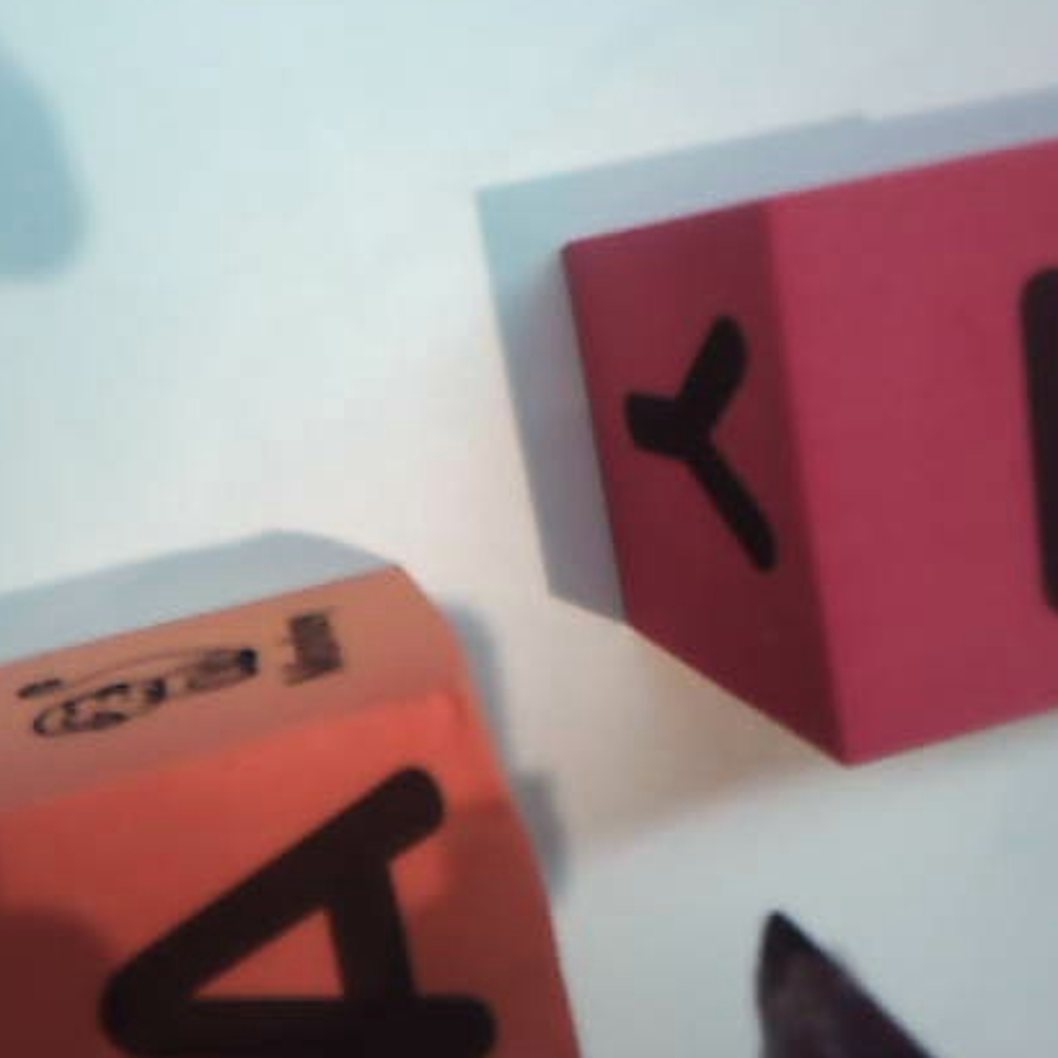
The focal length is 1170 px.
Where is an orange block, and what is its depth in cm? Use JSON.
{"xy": [210, 857], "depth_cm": 9.3}
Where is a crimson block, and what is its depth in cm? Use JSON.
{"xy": [906, 404], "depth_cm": 9.8}
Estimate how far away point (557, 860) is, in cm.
15.2
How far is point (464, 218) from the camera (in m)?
0.14
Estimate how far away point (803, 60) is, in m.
0.14
